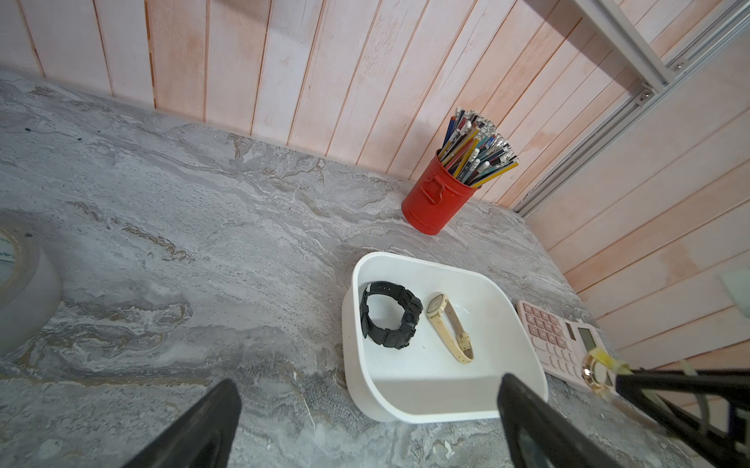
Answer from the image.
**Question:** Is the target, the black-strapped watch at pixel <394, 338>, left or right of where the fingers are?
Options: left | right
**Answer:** right

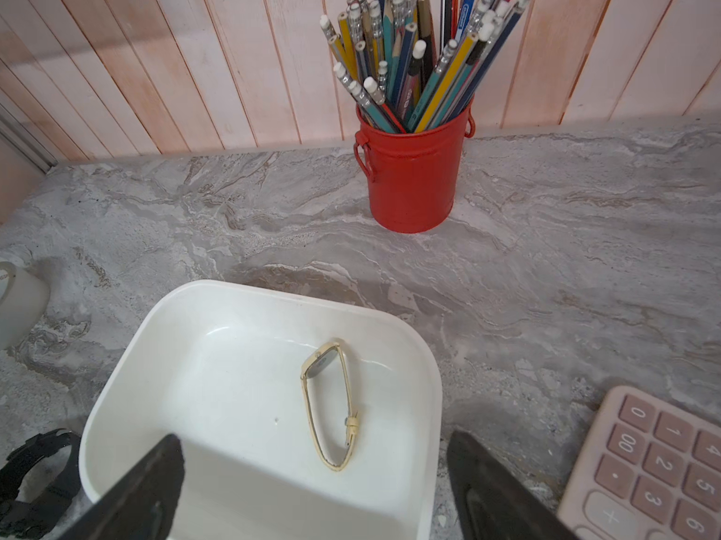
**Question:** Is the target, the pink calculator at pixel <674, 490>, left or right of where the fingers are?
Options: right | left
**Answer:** right

